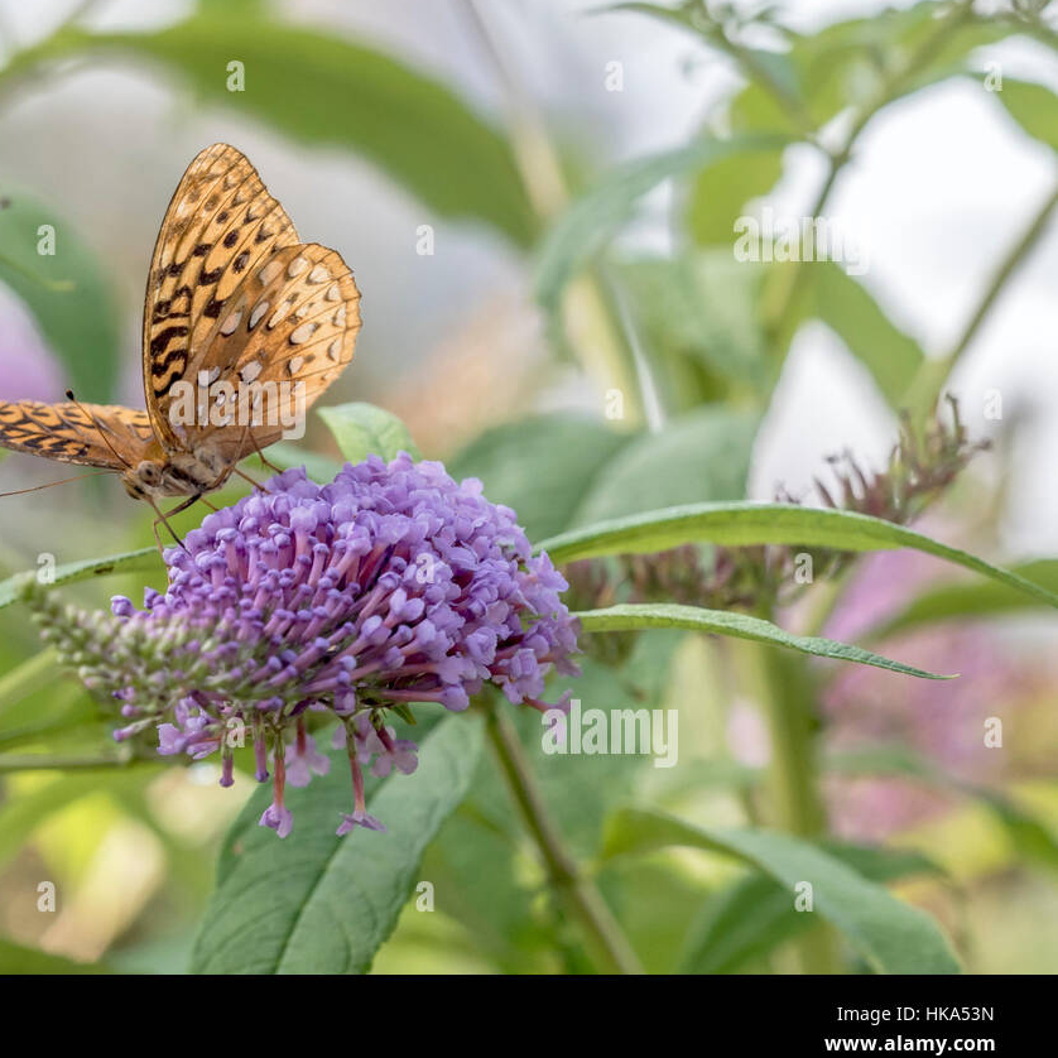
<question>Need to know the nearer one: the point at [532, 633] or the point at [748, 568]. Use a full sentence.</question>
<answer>Between the point at [532, 633] and the point at [748, 568], the one that comes first in depth is the point at [532, 633].</answer>
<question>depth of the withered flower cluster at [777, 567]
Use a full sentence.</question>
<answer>The distance from the camera to the withered flower cluster at [777, 567] is 11.3 inches.</answer>
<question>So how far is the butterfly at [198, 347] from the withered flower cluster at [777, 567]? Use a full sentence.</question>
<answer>The Euclidean distance from the butterfly at [198, 347] to the withered flower cluster at [777, 567] measures 3.1 inches.</answer>
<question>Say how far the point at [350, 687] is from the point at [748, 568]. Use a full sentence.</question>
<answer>Measured point to point, the point at [350, 687] and the point at [748, 568] are 2.9 inches apart.</answer>
